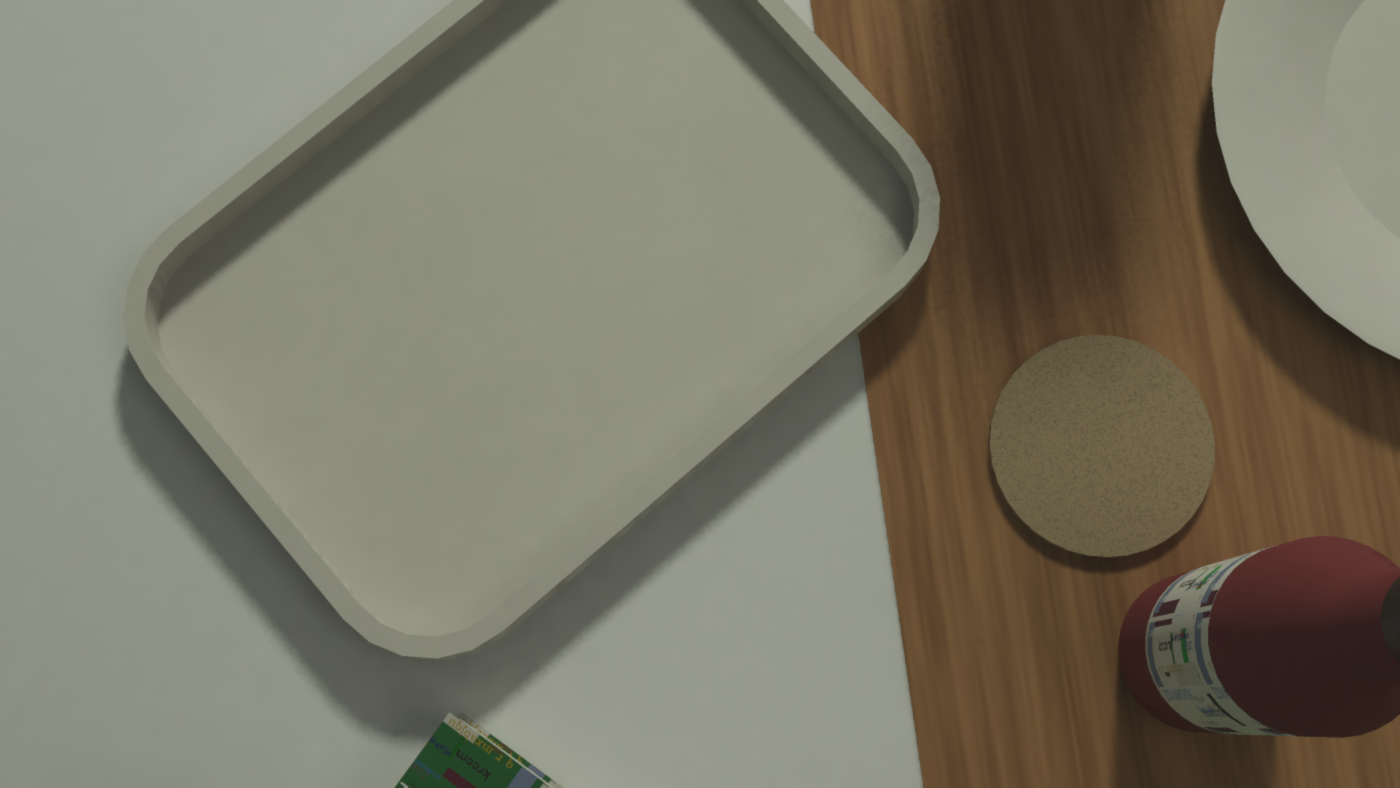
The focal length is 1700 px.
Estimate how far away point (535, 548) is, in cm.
64.9
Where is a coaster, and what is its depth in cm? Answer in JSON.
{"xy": [1101, 446], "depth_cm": 65.6}
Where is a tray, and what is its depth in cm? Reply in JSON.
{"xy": [524, 292], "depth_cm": 66.8}
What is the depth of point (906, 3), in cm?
69.4
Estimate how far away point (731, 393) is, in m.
0.661
